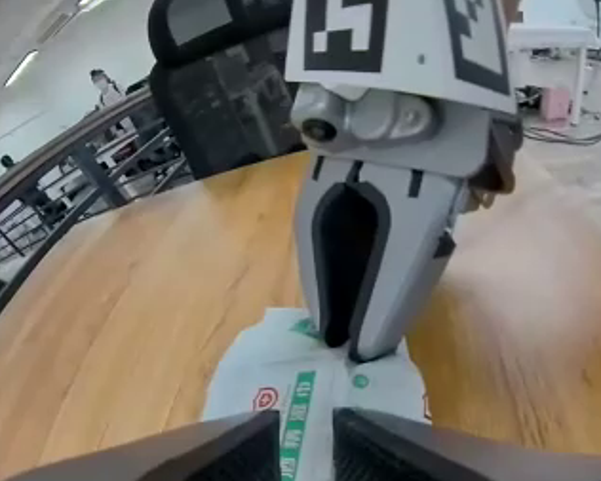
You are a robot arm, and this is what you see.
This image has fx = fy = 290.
**I need to know if the spot at pixel (x=423, y=38) is closer than 4 cm to the camera.**
Nope

**Distance of the pack located at (x=271, y=381) from the lens? Answer in a sentence.**
The camera is 14.6 cm from the pack located at (x=271, y=381).

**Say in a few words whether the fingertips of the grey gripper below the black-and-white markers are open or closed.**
Closed at the tips

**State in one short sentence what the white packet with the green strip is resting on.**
The white packet is on the wooden table.

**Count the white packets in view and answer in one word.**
One

